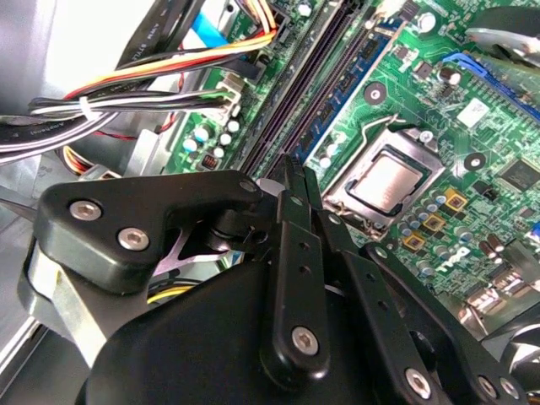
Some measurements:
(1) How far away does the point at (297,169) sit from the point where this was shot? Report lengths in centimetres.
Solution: Approx. 16.2 centimetres
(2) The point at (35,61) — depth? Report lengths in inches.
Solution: Approx. 7.6 inches
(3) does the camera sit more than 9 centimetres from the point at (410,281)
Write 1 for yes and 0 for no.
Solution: 1
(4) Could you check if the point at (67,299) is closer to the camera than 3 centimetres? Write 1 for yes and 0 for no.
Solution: 0
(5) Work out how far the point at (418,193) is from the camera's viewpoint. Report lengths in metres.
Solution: Approx. 0.201 metres
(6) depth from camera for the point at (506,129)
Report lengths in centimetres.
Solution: Approx. 18.3 centimetres
